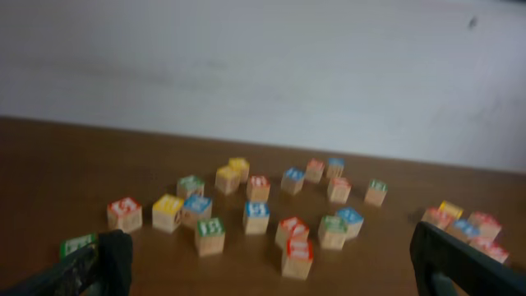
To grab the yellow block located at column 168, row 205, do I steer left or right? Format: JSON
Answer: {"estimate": "left"}
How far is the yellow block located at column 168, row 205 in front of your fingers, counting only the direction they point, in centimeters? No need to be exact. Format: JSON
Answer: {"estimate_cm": 22}
